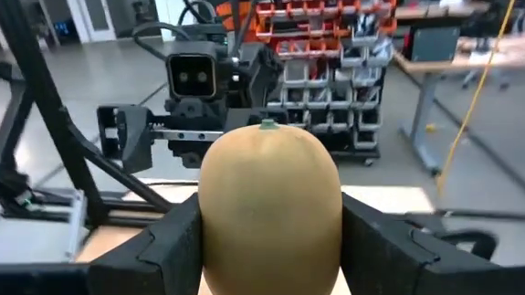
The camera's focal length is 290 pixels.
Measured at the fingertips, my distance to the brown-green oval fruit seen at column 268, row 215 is 1.2 in.
